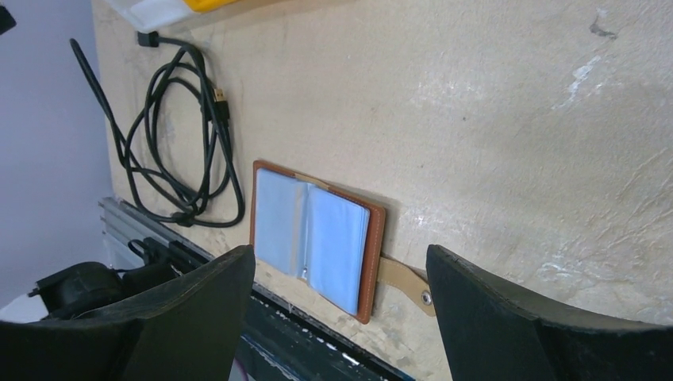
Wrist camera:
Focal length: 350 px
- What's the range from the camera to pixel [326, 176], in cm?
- 29.3 centimetres.
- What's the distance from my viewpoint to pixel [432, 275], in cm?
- Maybe 13.9 centimetres.
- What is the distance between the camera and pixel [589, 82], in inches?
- I'd estimate 6.7 inches.
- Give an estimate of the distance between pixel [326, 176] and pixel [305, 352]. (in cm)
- Roughly 18.5 centimetres.
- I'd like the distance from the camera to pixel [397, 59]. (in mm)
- Looks like 234 millimetres.
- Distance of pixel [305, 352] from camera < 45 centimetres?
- Yes
